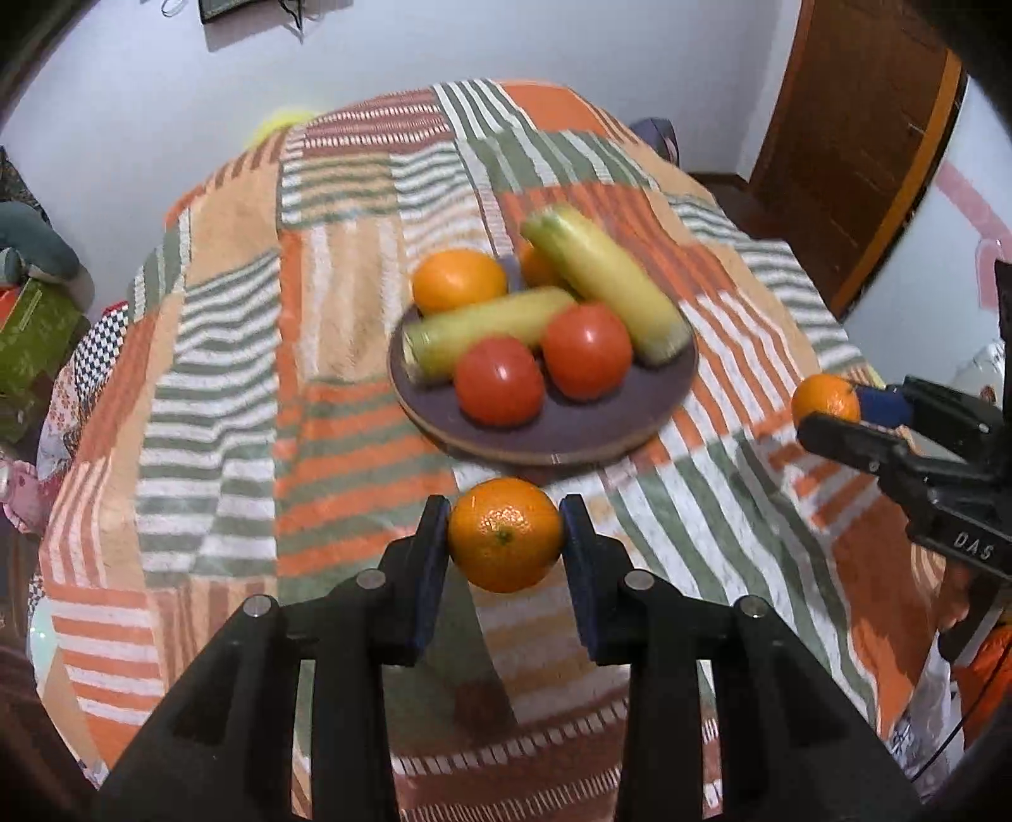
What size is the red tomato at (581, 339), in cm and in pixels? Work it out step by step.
True span ≈ 4.9 cm
Opposite edges: (567, 309), (607, 393)
Span in the image = sqrt((607 - 567)^2 + (393 - 309)^2) = 93 px
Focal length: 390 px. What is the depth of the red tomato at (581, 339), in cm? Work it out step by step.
Distance from the camera = focal length * true span / span in the image = 390 * 4.9 / 93 = 20.5 cm
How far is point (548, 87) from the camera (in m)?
0.46
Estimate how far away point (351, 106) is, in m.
0.38
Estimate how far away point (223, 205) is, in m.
0.29
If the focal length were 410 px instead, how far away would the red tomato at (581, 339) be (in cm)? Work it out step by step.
Distance from the camera = focal length * true span / span in the image = 410 * 4.9 / 93 = 21.6 cm
